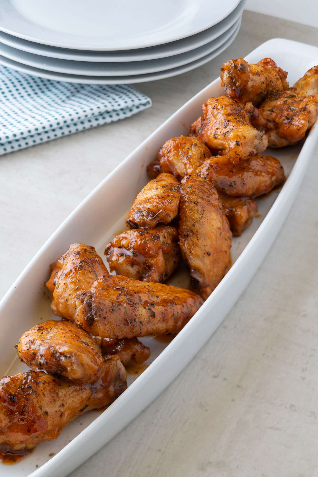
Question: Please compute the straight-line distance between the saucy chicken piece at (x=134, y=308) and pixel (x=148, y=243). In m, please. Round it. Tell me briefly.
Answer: Roughly 0.06 m.

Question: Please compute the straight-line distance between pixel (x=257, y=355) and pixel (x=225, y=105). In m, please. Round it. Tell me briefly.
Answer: Roughly 0.21 m.

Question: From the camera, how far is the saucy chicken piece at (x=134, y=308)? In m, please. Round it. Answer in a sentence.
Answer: Its depth is about 0.46 m.

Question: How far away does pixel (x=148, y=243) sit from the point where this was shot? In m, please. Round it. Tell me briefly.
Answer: 0.50 m from the camera.

